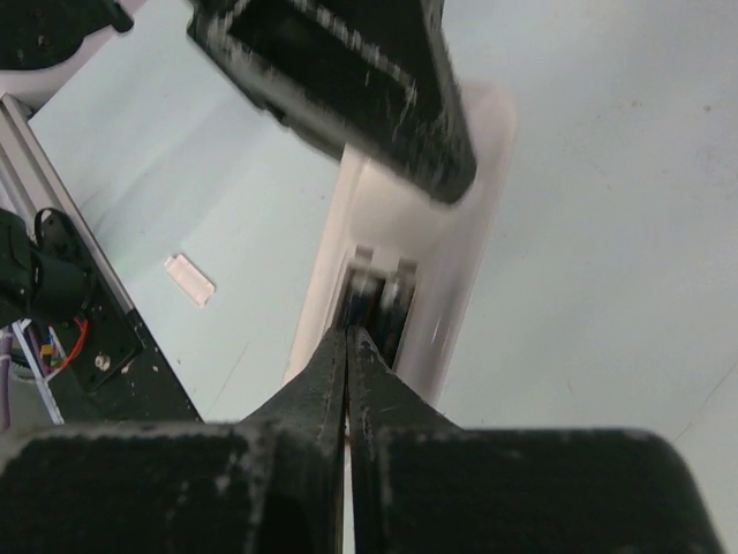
What's nearer the camera in this picture, pixel 690,24 or pixel 318,84?
pixel 318,84

From where this photo was taken, how far away is pixel 331,128 (cm)?
13.5 cm

What is the depth value of pixel 552,374 (cm)?
35.1 cm

